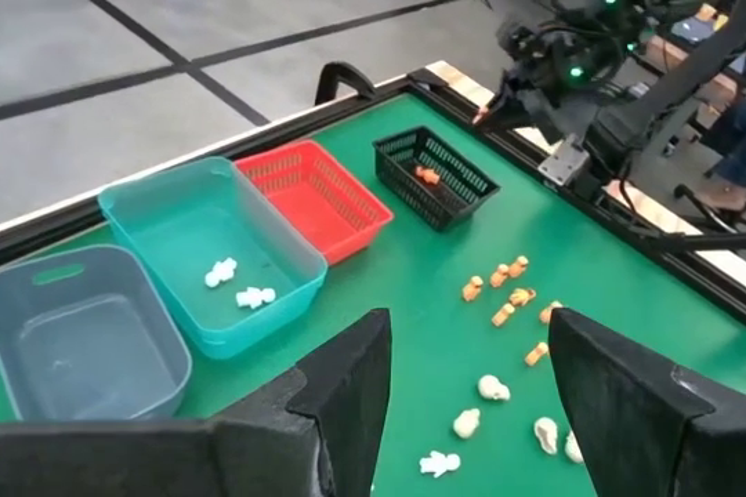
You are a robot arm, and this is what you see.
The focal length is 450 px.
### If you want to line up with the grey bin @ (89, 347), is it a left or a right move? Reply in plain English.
Looks like left.

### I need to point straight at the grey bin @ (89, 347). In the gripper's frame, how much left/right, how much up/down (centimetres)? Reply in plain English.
Move 29.3 centimetres to the left and 14.3 centimetres down.

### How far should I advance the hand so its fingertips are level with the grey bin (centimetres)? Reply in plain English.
22.1 centimetres.

